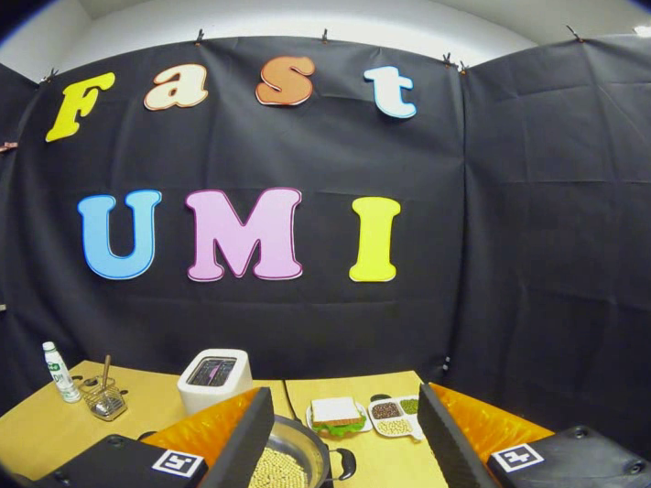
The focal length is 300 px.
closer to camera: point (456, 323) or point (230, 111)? Point (230, 111)
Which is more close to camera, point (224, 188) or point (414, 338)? Point (224, 188)
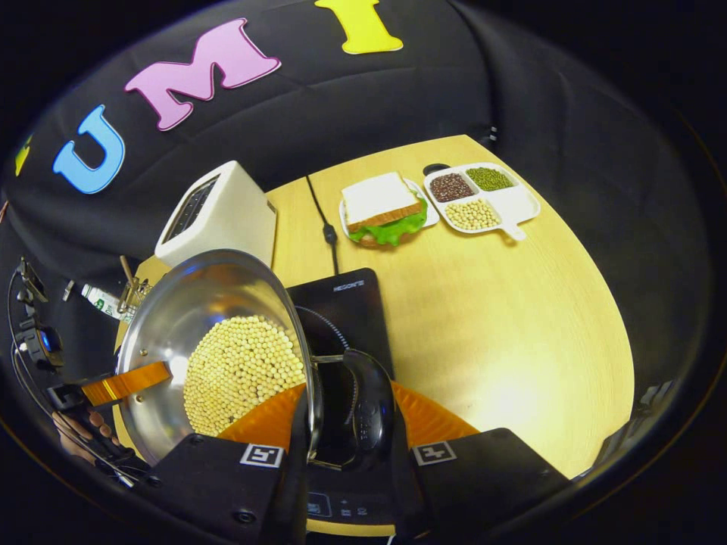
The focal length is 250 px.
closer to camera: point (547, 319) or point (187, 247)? Point (547, 319)
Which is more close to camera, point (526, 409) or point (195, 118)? Point (526, 409)
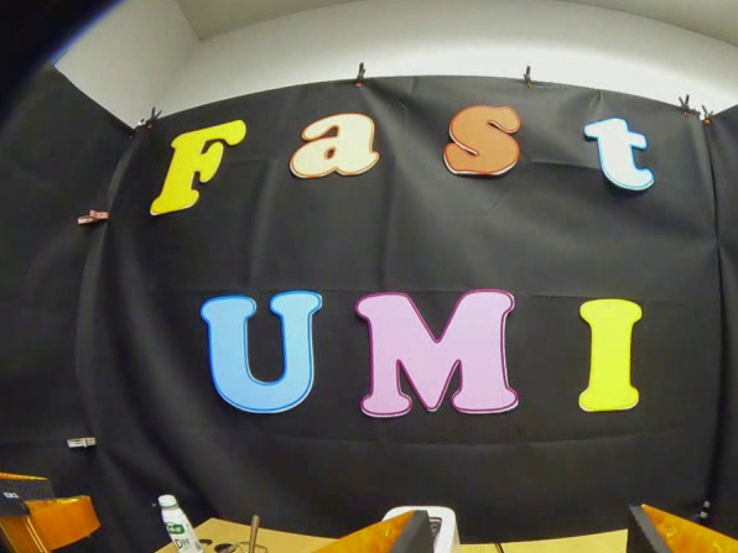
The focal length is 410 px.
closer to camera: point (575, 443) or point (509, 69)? Point (575, 443)
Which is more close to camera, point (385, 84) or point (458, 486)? Point (458, 486)
